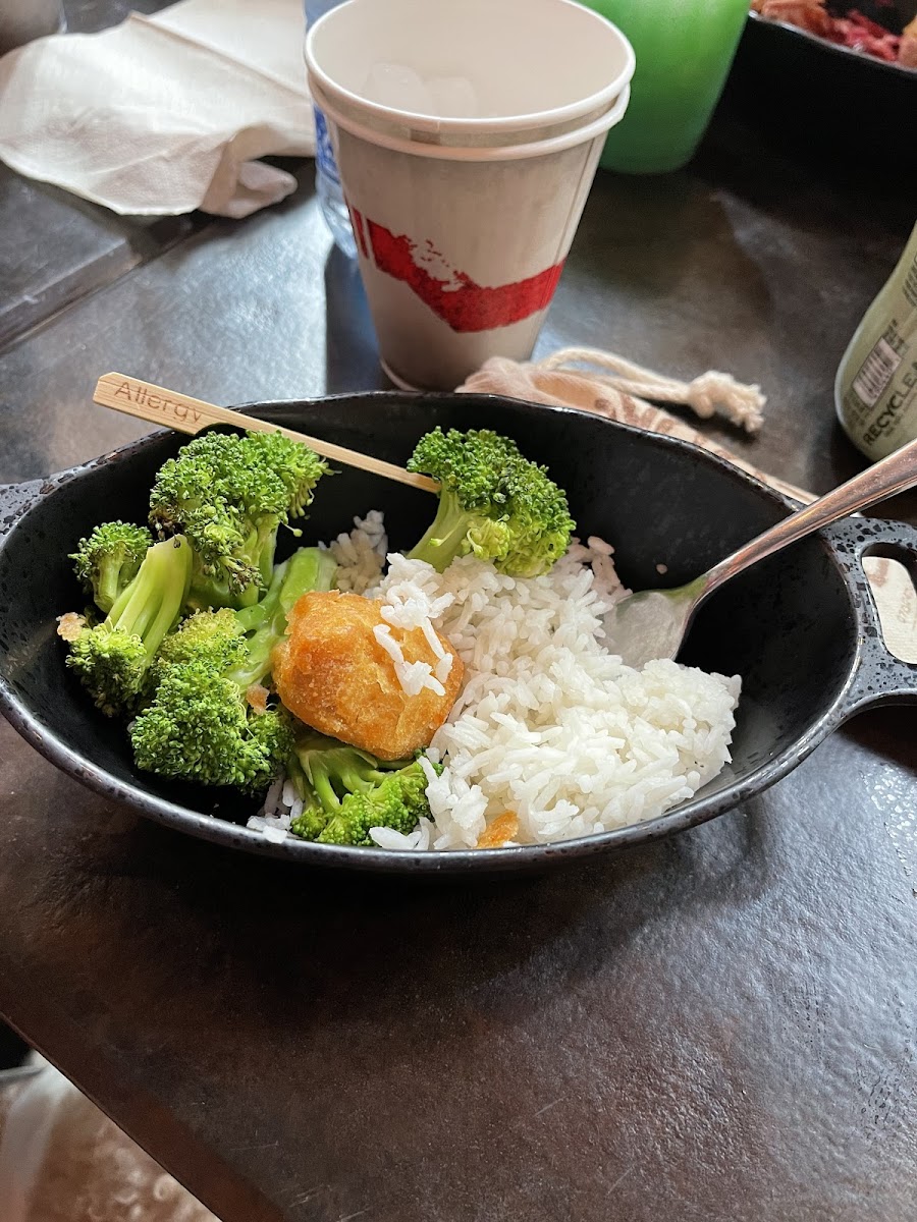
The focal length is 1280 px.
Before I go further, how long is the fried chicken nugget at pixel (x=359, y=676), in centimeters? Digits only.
4.3
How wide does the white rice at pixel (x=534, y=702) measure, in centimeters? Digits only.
8.1
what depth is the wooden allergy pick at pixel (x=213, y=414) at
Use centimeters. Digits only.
32.8
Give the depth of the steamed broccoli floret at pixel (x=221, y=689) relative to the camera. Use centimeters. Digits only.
30.1
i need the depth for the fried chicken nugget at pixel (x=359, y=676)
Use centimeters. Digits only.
30.3
